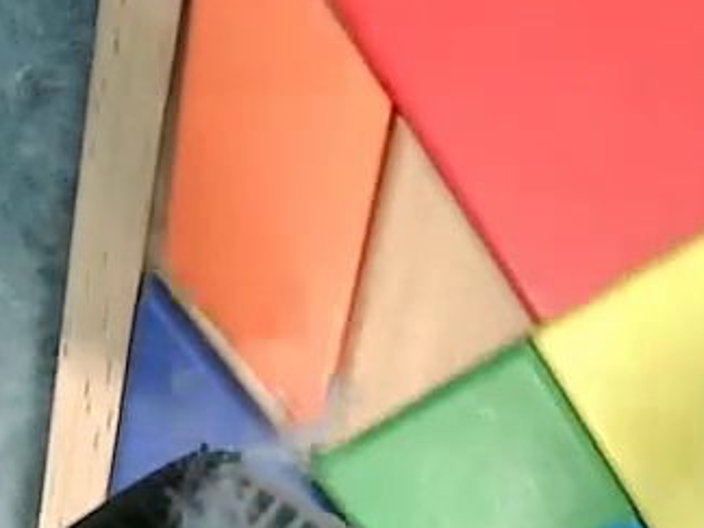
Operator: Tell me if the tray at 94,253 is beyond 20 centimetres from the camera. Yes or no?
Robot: no
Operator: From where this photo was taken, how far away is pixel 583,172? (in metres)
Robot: about 0.127 metres
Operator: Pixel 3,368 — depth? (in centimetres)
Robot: about 13.6 centimetres
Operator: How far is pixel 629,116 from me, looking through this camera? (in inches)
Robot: about 5.0 inches
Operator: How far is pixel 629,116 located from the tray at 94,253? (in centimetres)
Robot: about 6.9 centimetres
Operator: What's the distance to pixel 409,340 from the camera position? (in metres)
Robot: about 0.133 metres
